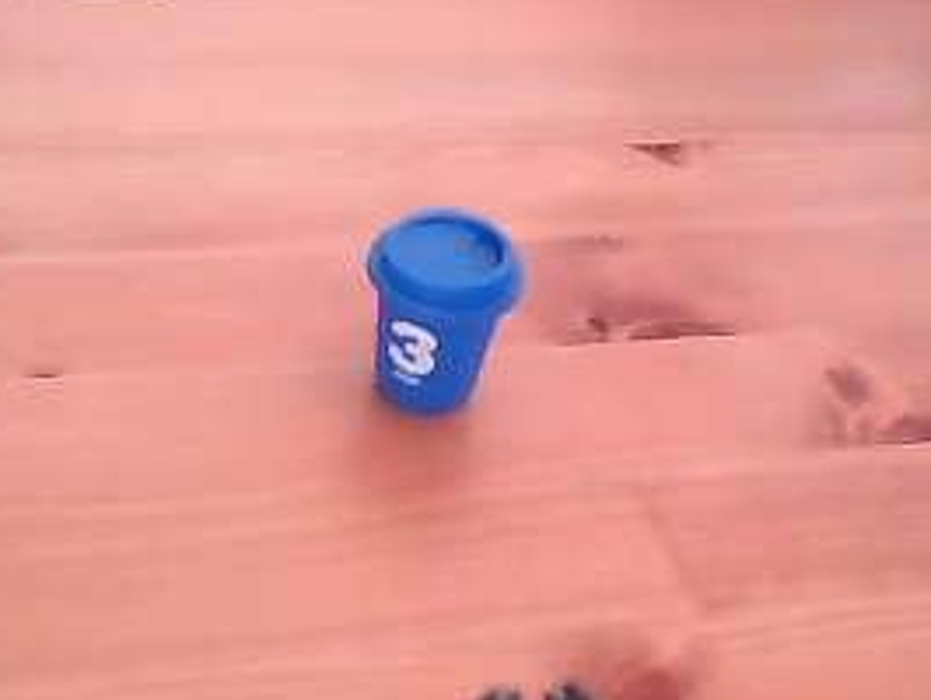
<question>Find the true width of the dark blue capsule @ 442,309. [m] No need to be exact.</question>
<answer>0.03</answer>
<question>Need the dark blue capsule @ 442,309's length. [m] No need to be exact.</question>
<answer>0.05</answer>
<question>What depth would a depth sensor at the camera report for the reddish-brown table @ 33,516, in m? No need to be exact.</question>
<answer>0.32</answer>
<question>For this image, determine the depth of the dark blue capsule @ 442,309. [m] No need to be exact.</question>
<answer>0.32</answer>
<question>What is the direct line distance between the dark blue capsule @ 442,309 and the reddish-brown table @ 33,516, in m? No need to be exact.</question>
<answer>0.09</answer>
